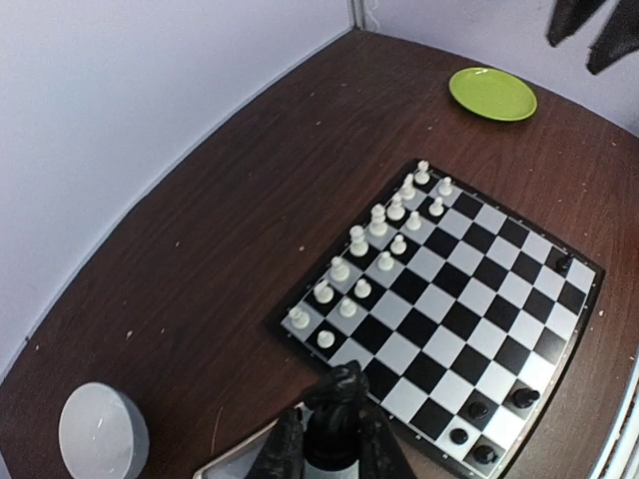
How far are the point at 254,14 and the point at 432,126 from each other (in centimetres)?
37.9

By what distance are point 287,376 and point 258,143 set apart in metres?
0.35

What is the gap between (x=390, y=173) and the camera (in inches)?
17.03

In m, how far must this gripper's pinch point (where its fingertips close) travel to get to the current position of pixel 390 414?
0.22

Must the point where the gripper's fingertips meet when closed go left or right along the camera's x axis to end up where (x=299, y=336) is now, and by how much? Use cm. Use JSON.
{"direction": "left", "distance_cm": 3.1}

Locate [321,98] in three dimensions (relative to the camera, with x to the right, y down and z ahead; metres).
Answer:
(-0.011, -0.258, 0.537)

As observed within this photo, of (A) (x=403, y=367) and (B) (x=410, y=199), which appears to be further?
(B) (x=410, y=199)

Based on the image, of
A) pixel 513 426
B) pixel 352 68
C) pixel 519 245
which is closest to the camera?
pixel 513 426

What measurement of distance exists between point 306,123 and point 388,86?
163 mm

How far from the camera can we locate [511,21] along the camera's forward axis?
0.47m

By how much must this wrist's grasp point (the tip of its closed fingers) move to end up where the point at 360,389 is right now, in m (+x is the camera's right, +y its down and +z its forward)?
(0.008, -0.015, -0.008)

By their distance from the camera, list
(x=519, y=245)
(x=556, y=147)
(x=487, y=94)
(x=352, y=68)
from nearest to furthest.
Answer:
(x=519, y=245) < (x=556, y=147) < (x=487, y=94) < (x=352, y=68)

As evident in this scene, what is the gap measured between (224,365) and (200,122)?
420 millimetres

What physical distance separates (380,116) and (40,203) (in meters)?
0.54

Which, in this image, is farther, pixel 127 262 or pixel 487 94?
pixel 487 94

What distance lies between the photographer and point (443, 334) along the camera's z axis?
0.30 m

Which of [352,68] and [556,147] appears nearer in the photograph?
[556,147]

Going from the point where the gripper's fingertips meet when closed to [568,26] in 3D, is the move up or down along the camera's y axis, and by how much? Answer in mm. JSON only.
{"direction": "up", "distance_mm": 183}

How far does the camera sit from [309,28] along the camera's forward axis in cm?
61.1

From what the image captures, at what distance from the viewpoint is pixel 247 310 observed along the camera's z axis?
1.205 feet

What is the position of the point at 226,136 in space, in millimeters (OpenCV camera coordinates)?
(-172, -190, 527)

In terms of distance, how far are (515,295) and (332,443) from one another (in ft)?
0.98

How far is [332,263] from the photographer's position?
1.137 feet

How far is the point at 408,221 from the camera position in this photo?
36.3cm

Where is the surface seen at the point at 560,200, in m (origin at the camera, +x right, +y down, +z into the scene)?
(0.310, -0.066, 0.374)

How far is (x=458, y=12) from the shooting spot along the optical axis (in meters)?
0.53

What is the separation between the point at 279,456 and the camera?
66 millimetres
